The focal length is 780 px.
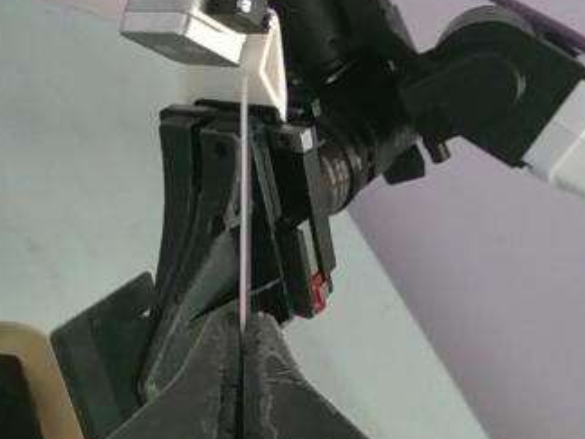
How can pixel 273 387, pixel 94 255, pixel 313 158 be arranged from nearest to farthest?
pixel 273 387 → pixel 313 158 → pixel 94 255

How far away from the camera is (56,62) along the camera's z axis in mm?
643

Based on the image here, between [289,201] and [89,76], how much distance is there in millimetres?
386

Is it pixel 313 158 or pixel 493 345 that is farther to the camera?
pixel 493 345

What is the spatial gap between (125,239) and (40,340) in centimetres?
18.3

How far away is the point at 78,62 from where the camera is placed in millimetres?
670

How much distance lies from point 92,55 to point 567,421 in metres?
0.64

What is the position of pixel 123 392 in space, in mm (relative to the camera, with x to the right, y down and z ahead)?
(-71, 73, 320)

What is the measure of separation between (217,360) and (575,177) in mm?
308

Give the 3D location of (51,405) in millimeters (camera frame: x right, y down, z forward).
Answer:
(-127, 97, 397)

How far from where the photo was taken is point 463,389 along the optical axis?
0.93 meters

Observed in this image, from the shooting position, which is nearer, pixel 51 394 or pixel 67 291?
pixel 51 394

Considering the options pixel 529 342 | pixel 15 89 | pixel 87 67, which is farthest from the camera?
pixel 529 342

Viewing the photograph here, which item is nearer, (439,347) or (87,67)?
(87,67)

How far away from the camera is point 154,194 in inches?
25.08

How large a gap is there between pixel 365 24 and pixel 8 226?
0.843 ft

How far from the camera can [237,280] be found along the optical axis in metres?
0.35

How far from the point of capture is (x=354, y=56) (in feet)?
1.30

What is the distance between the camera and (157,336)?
330 millimetres

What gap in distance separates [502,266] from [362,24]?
22.70 inches

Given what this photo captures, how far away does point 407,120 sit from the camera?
0.41 metres

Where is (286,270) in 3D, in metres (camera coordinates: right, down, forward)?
(-0.003, 0.023, 0.355)

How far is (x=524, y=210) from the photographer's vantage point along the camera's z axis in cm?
89.6
